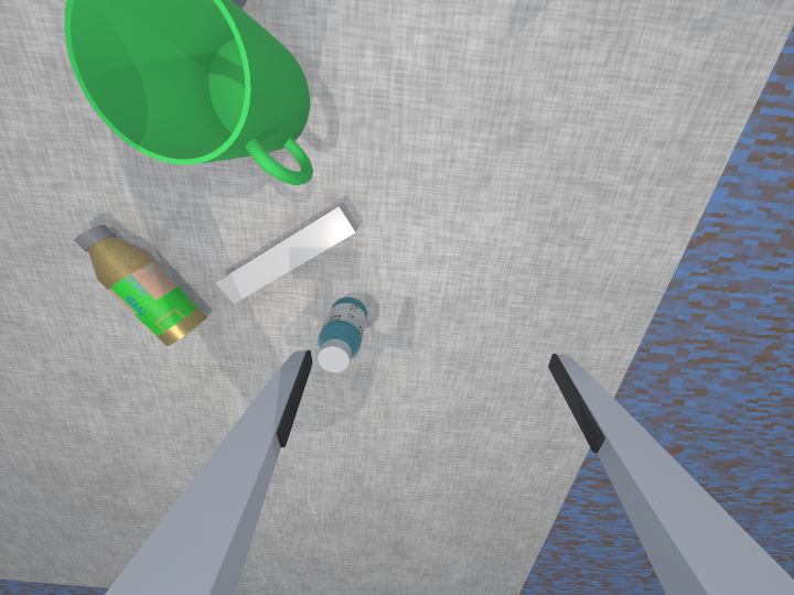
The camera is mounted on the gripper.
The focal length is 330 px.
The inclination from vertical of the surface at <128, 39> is 1 deg.
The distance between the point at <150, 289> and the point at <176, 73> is 21cm.
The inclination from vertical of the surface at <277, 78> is 1 deg.
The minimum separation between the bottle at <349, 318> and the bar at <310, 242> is 6cm.
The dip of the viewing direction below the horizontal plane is 64 deg.
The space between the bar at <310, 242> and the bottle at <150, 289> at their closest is 5cm.
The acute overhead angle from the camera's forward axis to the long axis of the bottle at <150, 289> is 35 deg.
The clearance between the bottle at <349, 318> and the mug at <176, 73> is 14cm.
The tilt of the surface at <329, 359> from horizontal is 0 deg.
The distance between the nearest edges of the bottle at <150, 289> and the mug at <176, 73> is 15cm.
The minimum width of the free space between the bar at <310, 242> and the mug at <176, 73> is 4cm.
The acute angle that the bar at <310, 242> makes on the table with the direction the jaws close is 31 deg.
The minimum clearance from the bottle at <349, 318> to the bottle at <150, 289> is 14cm.
